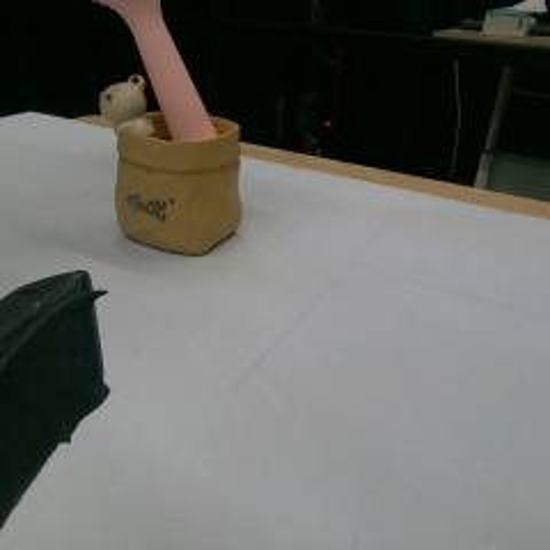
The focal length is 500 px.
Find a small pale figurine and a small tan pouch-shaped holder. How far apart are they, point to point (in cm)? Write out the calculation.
Small pale figurine: pixel (122, 97), depth ≈ 29.4 cm
Small tan pouch-shaped holder: pixel (179, 200), depth ≈ 30.7 cm
Offset in the image plane ≈ 6.7 cm
Depth offset = 30.7 − 29.4 = 1.3 cm
Total distance = √(offset in the image plane² + depth offset²) = √(6.7² + 1.3²) = 6.8 cm
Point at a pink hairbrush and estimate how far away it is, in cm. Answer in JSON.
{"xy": [179, 99], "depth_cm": 30.5}
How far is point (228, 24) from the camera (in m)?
1.326
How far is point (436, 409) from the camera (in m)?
0.216
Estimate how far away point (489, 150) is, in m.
1.603
